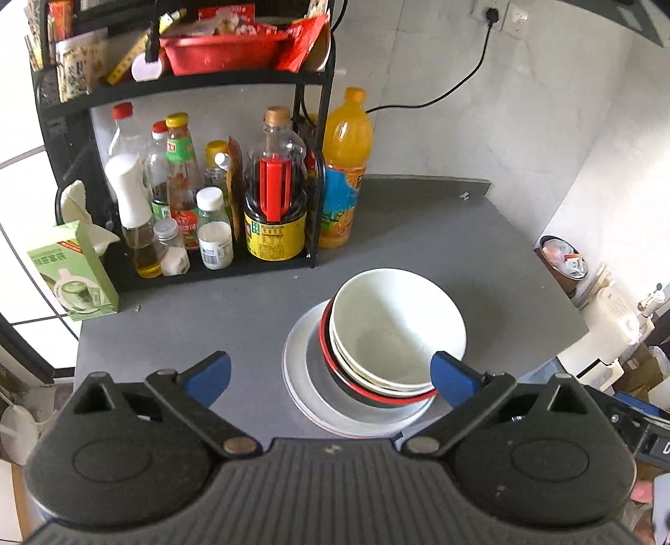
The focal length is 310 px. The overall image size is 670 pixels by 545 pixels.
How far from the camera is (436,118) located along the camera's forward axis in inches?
24.28

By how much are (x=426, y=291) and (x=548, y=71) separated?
767 mm

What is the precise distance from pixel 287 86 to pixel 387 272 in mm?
388

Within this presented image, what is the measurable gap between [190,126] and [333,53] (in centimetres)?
31.2

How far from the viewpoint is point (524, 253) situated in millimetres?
686

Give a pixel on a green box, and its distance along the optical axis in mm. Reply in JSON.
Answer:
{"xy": [73, 276], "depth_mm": 333}

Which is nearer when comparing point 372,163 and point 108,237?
point 108,237

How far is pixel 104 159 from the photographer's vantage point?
45.0 centimetres

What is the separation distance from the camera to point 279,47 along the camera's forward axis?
13.31 inches

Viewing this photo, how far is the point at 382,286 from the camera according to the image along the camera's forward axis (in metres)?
0.392

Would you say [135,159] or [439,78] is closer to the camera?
[135,159]

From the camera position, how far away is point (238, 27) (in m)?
0.265

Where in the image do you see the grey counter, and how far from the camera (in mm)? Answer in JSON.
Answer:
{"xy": [440, 234], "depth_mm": 670}

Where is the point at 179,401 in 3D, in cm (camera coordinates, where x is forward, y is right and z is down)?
(7.4, -4.1, 3.3)

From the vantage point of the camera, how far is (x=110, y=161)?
1.073 ft

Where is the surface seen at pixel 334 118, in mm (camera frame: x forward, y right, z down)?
(417, 5, -237)

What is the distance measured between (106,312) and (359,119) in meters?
0.497

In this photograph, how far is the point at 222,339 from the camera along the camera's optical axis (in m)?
0.430

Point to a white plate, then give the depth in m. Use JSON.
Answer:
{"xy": [300, 377], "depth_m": 0.373}

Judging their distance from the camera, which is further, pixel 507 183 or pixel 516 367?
pixel 507 183

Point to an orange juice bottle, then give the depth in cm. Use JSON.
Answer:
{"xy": [345, 167], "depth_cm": 45.5}
